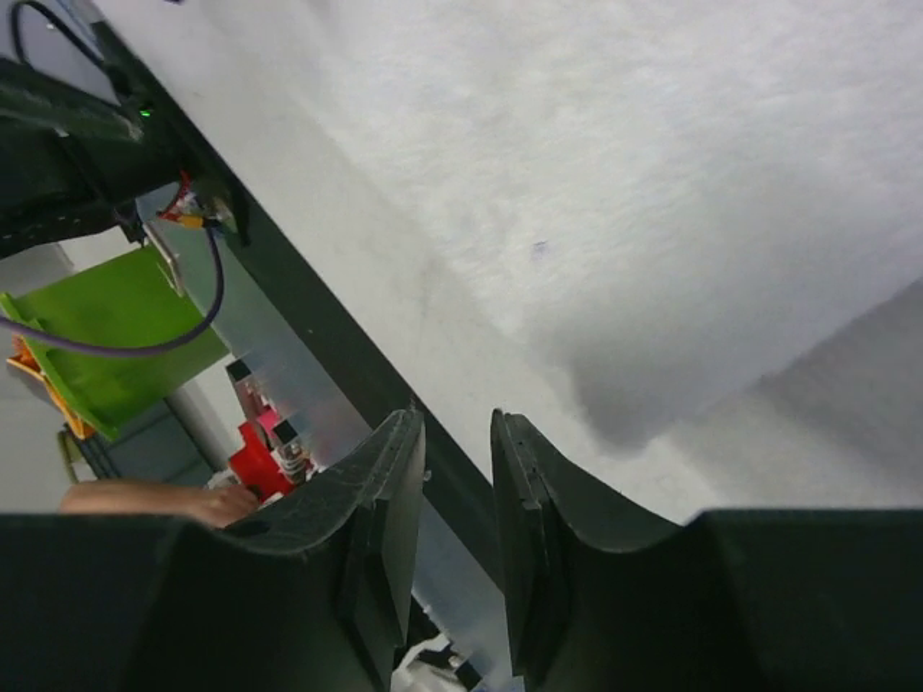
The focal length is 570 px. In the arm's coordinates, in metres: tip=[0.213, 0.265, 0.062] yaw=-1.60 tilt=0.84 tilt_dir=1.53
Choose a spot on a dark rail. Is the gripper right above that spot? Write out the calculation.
Dark rail: at (333, 346)
Where the gripper would land: (581, 316)
Gap right in the image ≈ -0.198 m
Gap up in the image ≈ -0.193 m
Image right, in the arm's axes = (cos(yaw), sin(yaw)) = (cos(-1.60), sin(-1.60)) = (-0.029, -1.000)
Image up, in the arm's axes = (-sin(yaw), cos(yaw)) = (1.000, -0.029)
Move = gap right × image right + gap up × image up = -0.198 × (-0.029, -1.000) + (-0.193) × (1.000, -0.029) = (-0.187, 0.204) m
Target = tip + move = (0.213, 0.265) + (-0.187, 0.204) = (0.026, 0.469) m
Length of the move = √((-0.187)² + 0.204²) = 0.277 m
Lined up (within 0.02 m)? 0.277 ≥ 0.02, so no
